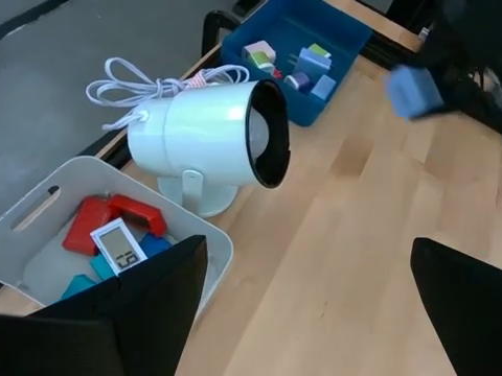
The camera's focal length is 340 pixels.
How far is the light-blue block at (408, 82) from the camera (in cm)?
36.6
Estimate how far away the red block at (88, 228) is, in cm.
36.9
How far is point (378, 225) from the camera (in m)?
0.500
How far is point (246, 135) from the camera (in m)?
0.300
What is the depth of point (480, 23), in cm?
27.7
